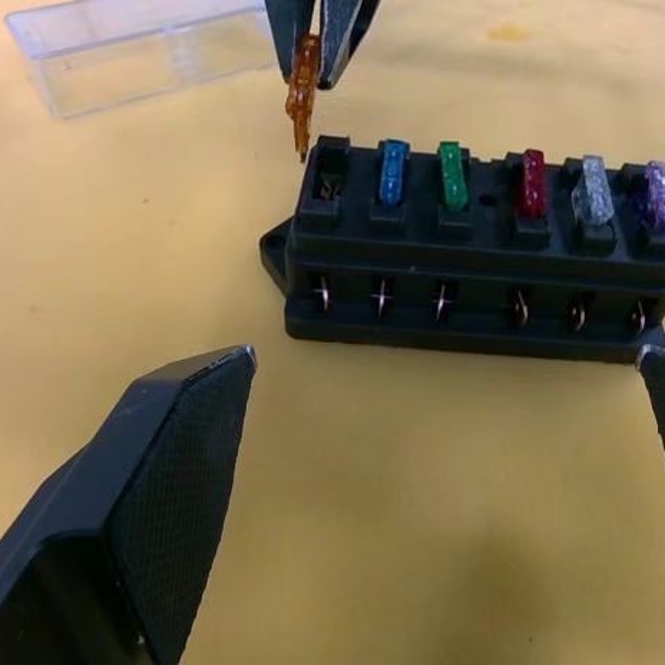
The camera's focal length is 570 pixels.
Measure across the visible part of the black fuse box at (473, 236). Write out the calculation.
True size ≈ 4.9 cm
Endpoints: (464, 350), (480, 160)
Size in the image = √((480 − 464)² + (350 − 160)²) = 191 px
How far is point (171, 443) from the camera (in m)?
0.068
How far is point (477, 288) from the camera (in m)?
0.134
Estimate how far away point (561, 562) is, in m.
0.109
